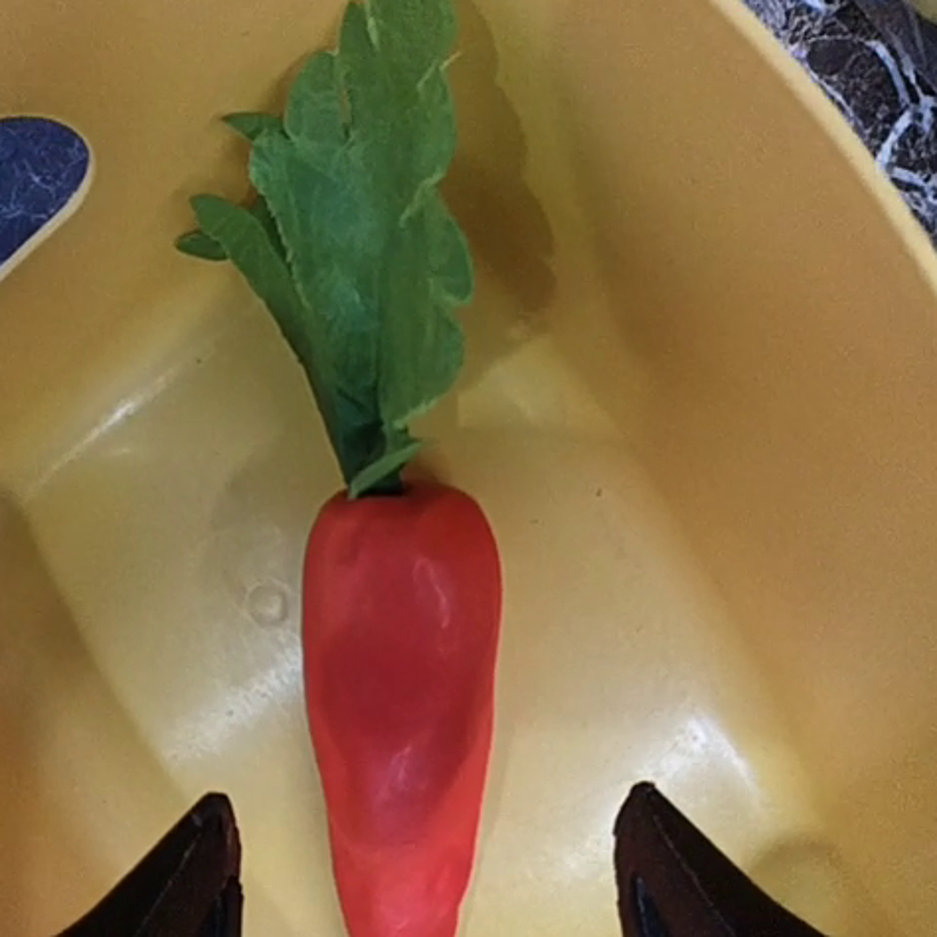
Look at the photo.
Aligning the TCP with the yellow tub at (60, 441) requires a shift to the left.
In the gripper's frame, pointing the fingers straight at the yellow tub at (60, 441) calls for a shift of 10.0 centimeters left and 2.4 centimeters up.
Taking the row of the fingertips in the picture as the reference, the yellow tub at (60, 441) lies above it.
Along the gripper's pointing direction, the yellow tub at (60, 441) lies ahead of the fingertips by 9.3 centimeters.
